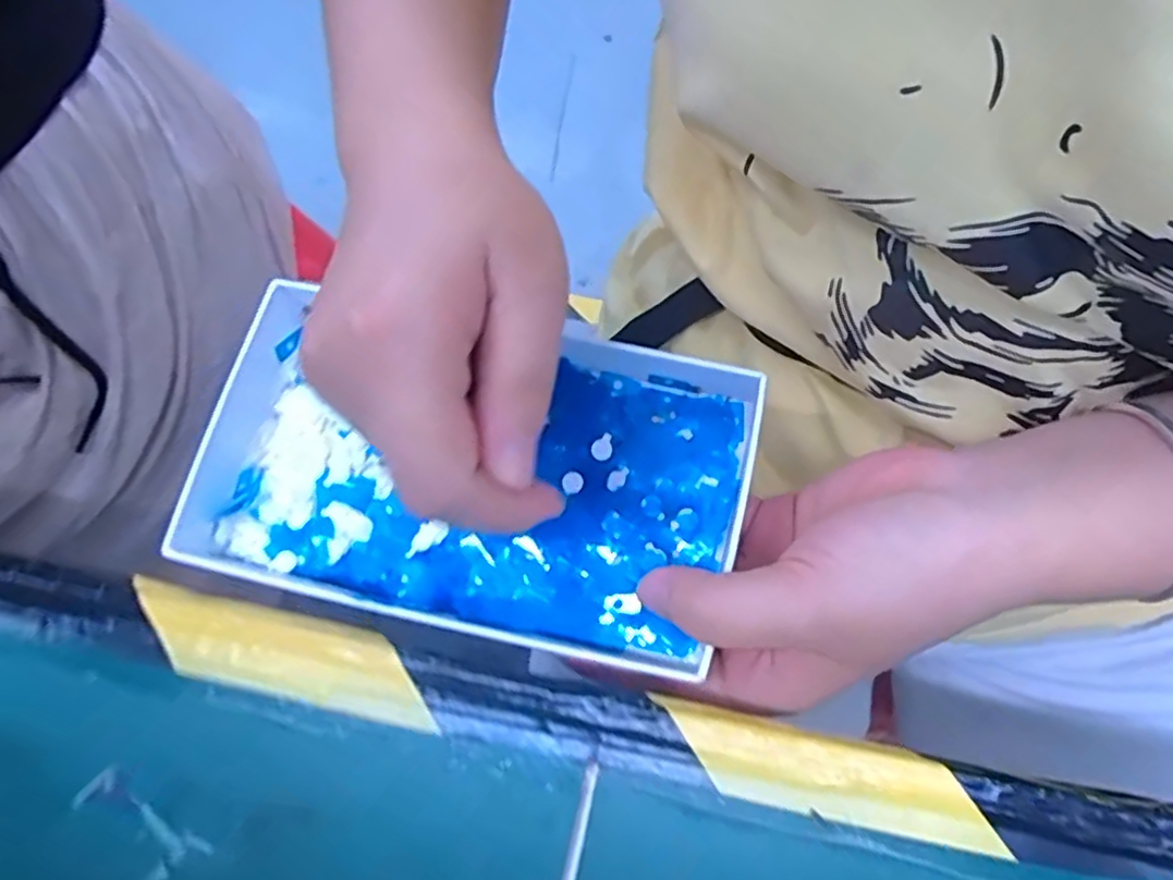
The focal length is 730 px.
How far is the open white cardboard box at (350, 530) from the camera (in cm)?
24.6
